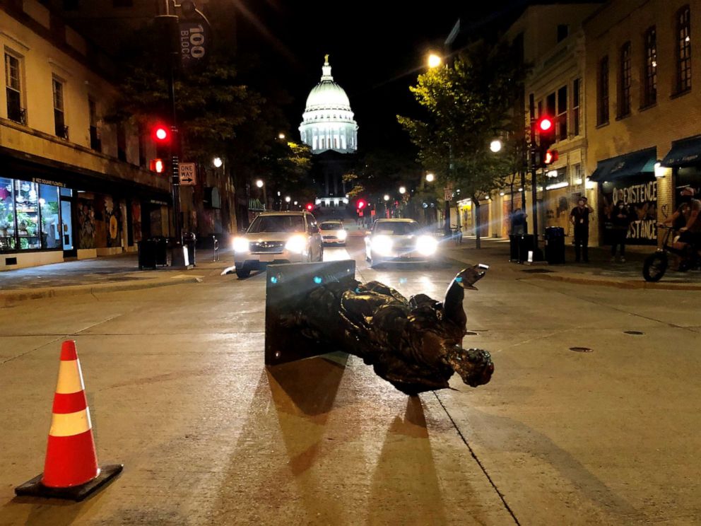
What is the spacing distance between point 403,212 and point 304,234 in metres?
58.6

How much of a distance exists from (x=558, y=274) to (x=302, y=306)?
10.1 metres

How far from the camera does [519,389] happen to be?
571cm

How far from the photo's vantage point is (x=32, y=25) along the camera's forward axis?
2198 centimetres

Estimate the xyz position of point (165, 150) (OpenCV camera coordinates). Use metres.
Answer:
(-6.24, -3.77, 20.75)

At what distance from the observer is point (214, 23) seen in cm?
3322

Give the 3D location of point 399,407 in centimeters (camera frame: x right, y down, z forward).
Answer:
(42, 123, 525)

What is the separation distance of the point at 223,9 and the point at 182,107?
28.4m

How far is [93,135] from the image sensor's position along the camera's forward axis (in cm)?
2769

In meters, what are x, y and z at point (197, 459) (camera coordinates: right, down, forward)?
(-1.02, 1.31, 4.12)

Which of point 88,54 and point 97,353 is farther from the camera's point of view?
point 88,54

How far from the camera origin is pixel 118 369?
263 inches

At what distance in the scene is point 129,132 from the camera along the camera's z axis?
3139 centimetres

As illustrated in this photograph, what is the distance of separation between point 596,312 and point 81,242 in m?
22.4

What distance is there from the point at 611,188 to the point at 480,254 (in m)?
6.20

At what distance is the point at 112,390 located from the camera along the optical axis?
5.84 m

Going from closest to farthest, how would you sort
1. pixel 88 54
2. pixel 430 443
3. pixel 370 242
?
pixel 430 443 → pixel 370 242 → pixel 88 54

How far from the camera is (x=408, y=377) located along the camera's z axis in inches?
193

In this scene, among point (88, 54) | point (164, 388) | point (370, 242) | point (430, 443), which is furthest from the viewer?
point (88, 54)

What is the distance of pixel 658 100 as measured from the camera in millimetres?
20781

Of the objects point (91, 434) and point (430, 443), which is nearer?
point (91, 434)

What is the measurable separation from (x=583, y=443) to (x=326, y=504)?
1.98 m

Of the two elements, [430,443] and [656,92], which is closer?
[430,443]
